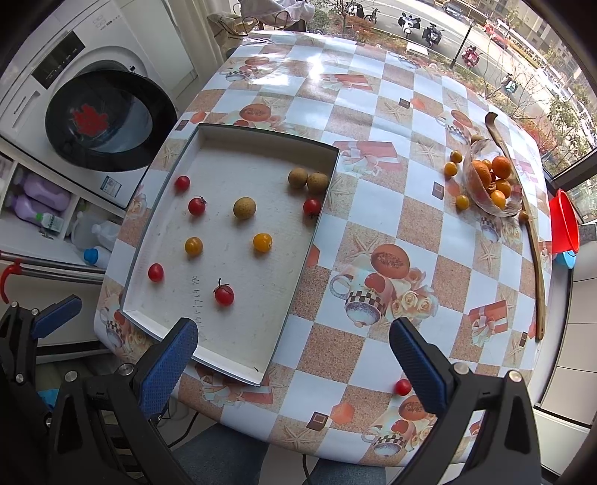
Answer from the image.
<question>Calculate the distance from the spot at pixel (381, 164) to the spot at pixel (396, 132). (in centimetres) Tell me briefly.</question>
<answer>Somewhere around 7.4 cm.</answer>
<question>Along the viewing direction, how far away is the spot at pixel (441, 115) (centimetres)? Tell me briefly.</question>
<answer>Its depth is about 29.9 cm.</answer>
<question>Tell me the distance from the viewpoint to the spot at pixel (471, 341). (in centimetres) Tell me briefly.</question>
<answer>Looks like 23.5 cm.</answer>
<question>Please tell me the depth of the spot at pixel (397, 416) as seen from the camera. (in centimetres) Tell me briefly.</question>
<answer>Roughly 22.3 cm from the viewpoint.</answer>
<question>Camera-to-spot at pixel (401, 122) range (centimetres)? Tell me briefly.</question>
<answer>It's roughly 29.7 cm from the lens.</answer>
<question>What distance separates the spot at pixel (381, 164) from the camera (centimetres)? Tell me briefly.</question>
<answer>Looks like 28.6 cm.</answer>
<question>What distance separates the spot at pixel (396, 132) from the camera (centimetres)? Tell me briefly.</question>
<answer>Maybe 29.5 cm.</answer>
